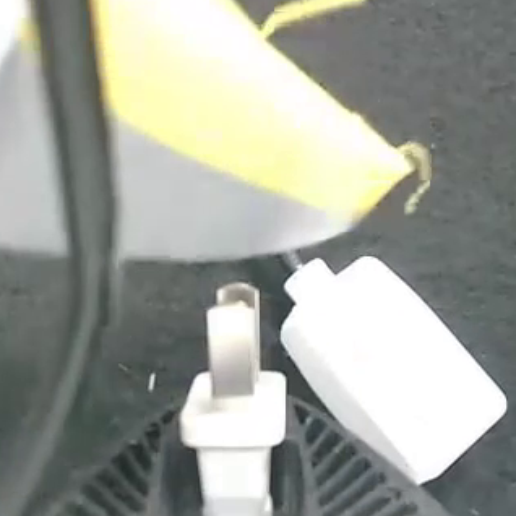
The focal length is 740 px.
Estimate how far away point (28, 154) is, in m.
0.069
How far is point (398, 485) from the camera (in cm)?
10.7
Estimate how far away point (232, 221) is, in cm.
9.2
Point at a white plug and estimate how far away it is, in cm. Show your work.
Pixel: (367, 343)
Endpoints: (296, 271), (465, 450)
Size in the image = sqrt((465 - 296)**2 + (450 - 271)**2) = 246 px
Physical size ~ 5.6 cm
Depth = focal length * physical size / size in the image = 740 * 5.6 / 246 = 16.8 cm
